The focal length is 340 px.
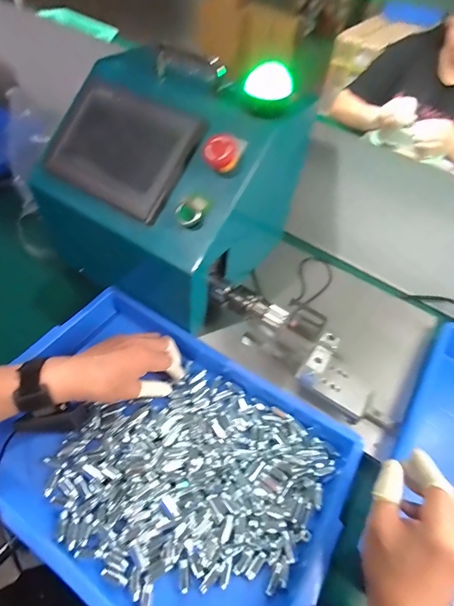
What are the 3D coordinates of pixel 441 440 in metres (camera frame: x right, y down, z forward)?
(0.296, 0.189, 0.471)

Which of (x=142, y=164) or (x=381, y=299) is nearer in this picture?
(x=142, y=164)

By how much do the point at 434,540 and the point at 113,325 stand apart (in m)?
0.47

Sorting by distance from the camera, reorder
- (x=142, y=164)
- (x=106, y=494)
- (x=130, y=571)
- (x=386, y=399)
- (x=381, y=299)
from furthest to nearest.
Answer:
(x=381, y=299)
(x=386, y=399)
(x=142, y=164)
(x=106, y=494)
(x=130, y=571)

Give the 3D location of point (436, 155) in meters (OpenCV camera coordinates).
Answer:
(0.535, -0.376, 0.872)

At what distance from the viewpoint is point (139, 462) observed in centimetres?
39.9

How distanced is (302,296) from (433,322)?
0.719ft

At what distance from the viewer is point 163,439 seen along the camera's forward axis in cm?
42.1

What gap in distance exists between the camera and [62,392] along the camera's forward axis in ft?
1.24

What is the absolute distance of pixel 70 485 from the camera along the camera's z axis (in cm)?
39.1

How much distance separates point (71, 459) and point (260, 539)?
0.24 m

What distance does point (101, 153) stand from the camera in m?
0.44

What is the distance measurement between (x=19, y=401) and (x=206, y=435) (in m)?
0.22

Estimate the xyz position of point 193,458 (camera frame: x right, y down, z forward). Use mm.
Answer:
(-40, 187, 410)

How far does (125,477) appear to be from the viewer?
39.2 centimetres

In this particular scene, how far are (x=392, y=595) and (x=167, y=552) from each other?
214 millimetres

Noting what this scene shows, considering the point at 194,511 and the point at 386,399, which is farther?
the point at 386,399

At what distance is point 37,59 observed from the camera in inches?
41.99

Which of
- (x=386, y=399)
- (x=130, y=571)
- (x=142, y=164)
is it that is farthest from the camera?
(x=386, y=399)

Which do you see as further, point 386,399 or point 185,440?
point 386,399

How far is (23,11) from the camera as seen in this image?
37.14 inches

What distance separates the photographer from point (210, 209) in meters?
0.41

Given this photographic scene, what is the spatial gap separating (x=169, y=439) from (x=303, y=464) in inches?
6.61
